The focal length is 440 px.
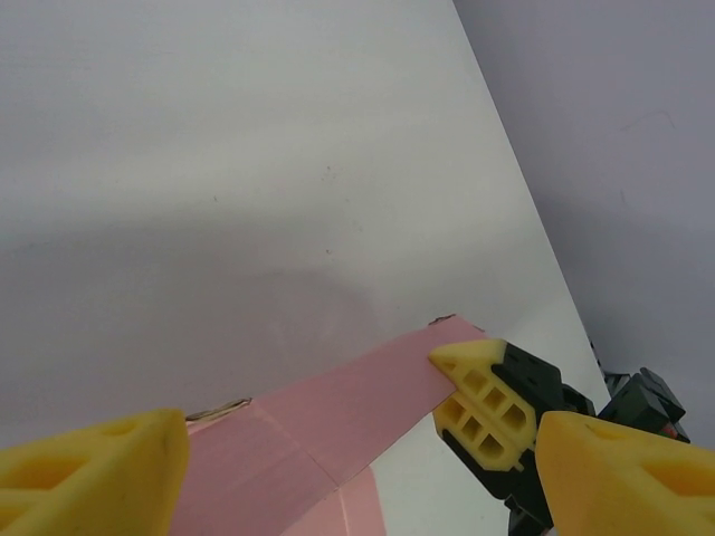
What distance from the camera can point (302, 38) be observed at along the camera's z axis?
0.384 metres

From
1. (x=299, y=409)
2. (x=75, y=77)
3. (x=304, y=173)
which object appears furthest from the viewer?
(x=304, y=173)

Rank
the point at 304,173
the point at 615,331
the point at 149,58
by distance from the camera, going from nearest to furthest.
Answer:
1. the point at 149,58
2. the point at 304,173
3. the point at 615,331

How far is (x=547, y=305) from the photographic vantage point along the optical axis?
1.847ft

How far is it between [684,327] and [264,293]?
0.600 m

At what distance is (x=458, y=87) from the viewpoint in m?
0.544

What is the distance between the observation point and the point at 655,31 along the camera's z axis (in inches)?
19.69

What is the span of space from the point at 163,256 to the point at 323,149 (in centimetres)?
16.7

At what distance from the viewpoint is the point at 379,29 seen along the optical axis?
0.463m

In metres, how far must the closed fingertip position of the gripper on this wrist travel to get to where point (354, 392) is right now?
0.074

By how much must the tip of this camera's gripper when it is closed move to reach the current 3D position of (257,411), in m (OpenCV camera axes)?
(-0.034, 0.013, 0.051)

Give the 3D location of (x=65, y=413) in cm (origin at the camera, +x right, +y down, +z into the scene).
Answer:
(-14.3, 7.2, 21.5)

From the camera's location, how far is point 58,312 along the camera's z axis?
223mm

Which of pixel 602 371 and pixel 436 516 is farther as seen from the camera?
pixel 602 371

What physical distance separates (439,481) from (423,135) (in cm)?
33.9

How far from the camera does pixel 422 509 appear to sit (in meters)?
0.349

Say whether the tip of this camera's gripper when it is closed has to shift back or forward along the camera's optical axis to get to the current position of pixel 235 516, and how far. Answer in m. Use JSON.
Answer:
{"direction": "forward", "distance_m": 0.021}

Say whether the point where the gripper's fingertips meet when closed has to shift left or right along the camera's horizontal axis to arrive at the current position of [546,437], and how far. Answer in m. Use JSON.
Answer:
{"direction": "right", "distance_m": 0.037}

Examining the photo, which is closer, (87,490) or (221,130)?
(87,490)

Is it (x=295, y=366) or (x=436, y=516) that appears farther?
(x=436, y=516)

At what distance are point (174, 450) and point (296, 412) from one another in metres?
0.066

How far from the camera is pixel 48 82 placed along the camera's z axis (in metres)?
0.245

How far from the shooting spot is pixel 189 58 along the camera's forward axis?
307 mm

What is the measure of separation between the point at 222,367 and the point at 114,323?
0.223ft

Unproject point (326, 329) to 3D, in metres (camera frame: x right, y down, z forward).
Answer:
(-0.021, 0.047, 0.330)

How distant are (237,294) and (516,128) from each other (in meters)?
0.514

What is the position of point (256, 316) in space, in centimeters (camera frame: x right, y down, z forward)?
(-6.6, 3.3, 29.5)
